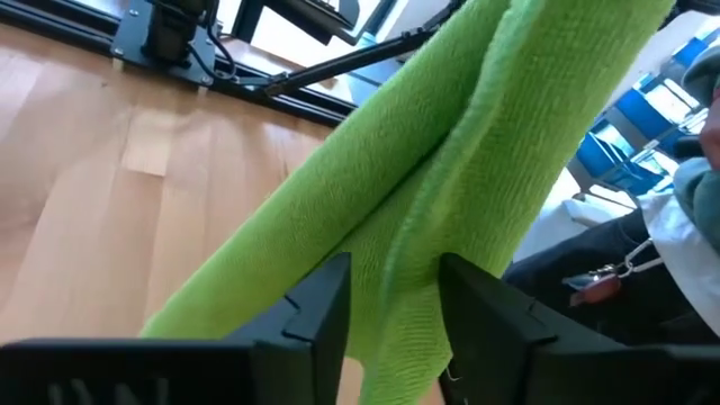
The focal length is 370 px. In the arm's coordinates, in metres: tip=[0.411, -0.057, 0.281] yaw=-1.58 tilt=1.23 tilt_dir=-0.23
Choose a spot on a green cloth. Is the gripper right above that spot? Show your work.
Green cloth: pixel (451, 179)
Spot straight below the gripper: (397, 269)
Offset right in the picture ≈ 0.000 m
Offset up in the picture ≈ 0.011 m
Picture right, in the arm's axes = (cos(yaw), sin(yaw)) = (cos(-1.58), sin(-1.58)) = (-0.009, -1.000)
Picture up, in the arm's axes = (-sin(yaw), cos(yaw)) = (1.000, -0.009)
Move = offset right × picture right + offset up × picture up = 0.000 × (-0.009, -1.000) + 0.011 × (1.000, -0.009) = (0.011, 0.000) m
New position = tip + move = (0.411, -0.057) + (0.011, 0.000) = (0.422, -0.057) m
Length of the move = √(0.011² + 0.000²) = 0.011 m
Lined up (within 0.02 m)? 0.011 < 0.02, so yes
